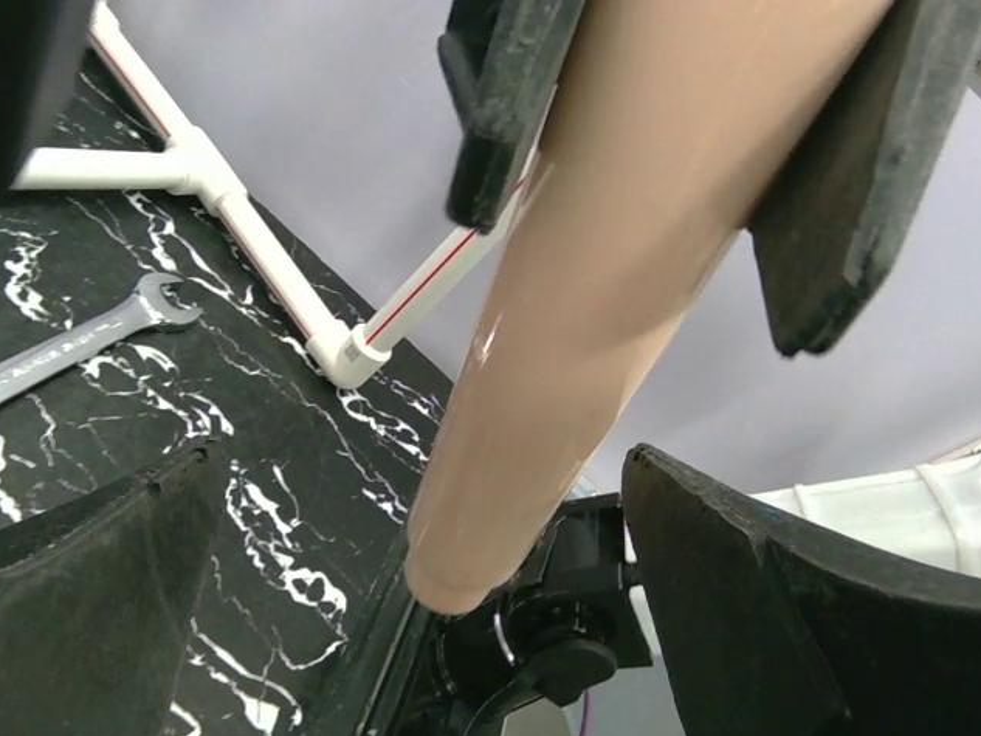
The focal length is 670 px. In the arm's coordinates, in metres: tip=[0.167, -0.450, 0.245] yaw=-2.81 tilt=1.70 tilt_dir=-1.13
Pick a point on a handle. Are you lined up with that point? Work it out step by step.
Handle: at (595, 296)
Spot straight below the gripper: (422, 457)
Offset right in the image ≈ -0.014 m, after correcting for the viewing angle (in raw pixels, the point is right of the landing spot)
Offset up in the image ≈ -0.016 m, after correcting for the viewing angle (in raw pixels, the point is above the landing spot)
Image right, in the arm's axes = (cos(yaw), sin(yaw)) = (cos(-2.81), sin(-2.81)) = (-0.946, -0.326)
Image up, in the arm's axes = (-sin(yaw), cos(yaw)) = (0.326, -0.946)
Move = offset right × image right + offset up × image up = -0.014 × (-0.946, -0.326) + (-0.016) × (0.326, -0.946) = (0.008, 0.020) m
New position = tip + move = (0.167, -0.450) + (0.008, 0.020) = (0.175, -0.430) m
Length of the move = √(0.008² + 0.020²) = 0.022 m
Lined up (within 0.02 m)? 0.022 ≥ 0.02, so no
